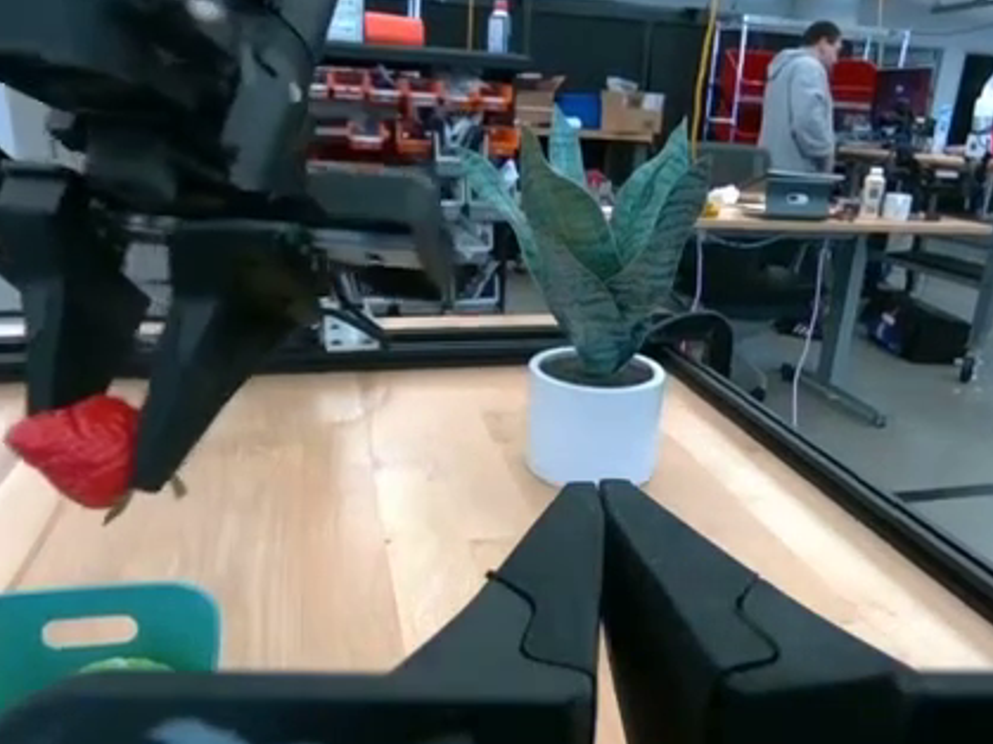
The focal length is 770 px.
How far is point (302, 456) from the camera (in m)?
0.545
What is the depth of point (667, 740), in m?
0.071
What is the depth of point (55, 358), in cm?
22.8
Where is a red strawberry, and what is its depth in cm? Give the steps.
Location: (77, 439)
Edge pixels: (50, 482), (121, 400)
Size in pixels = sqrt((121 - 50)^2 + (482 - 400)^2) = 108 px
True size: about 2.9 cm
Distance from the camera = focal length * true size / size in pixels = 770 * 2.9 / 108 = 20.7 cm
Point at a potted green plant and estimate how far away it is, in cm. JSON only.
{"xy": [603, 261], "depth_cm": 46.3}
